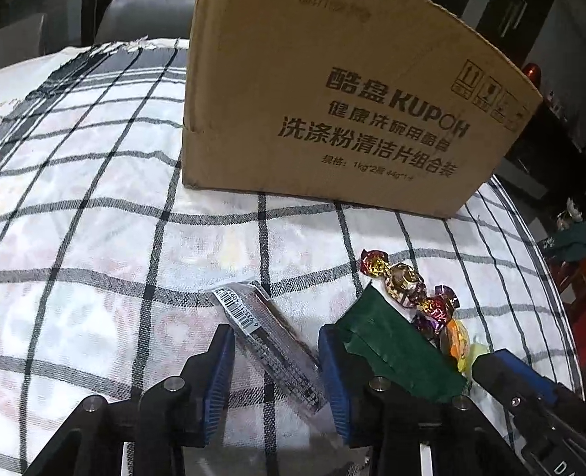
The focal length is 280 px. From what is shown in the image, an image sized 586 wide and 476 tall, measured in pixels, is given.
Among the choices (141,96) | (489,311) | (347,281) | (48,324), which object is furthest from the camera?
(141,96)

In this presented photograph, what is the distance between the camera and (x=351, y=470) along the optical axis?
0.10 meters

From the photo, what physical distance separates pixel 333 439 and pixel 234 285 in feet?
0.30

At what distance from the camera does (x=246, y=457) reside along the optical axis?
0.09 metres

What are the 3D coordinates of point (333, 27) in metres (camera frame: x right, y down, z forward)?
(0.020, -0.096, 0.100)

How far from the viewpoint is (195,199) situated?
0.17m

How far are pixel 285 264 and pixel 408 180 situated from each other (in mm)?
109

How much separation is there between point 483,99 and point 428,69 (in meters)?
0.05

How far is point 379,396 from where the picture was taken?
0.227 feet

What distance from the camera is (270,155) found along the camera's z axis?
0.16 meters

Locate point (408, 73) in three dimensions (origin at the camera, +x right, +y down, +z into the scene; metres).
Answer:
(0.061, -0.087, 0.120)

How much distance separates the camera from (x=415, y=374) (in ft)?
0.41

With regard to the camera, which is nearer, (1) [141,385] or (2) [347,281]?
(1) [141,385]

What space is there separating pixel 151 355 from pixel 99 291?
4.4cm

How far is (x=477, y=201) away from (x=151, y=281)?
351 mm

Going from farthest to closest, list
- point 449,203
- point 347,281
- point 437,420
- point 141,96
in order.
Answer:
point 141,96 → point 449,203 → point 347,281 → point 437,420

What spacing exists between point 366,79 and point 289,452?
180 millimetres

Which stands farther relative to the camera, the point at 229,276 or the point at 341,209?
the point at 341,209

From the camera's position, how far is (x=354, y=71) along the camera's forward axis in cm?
12.0

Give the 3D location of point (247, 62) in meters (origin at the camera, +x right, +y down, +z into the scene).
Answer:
(-0.020, -0.081, 0.110)

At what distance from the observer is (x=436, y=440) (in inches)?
2.33

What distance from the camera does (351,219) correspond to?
0.647 ft

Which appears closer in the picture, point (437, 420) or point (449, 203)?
point (437, 420)
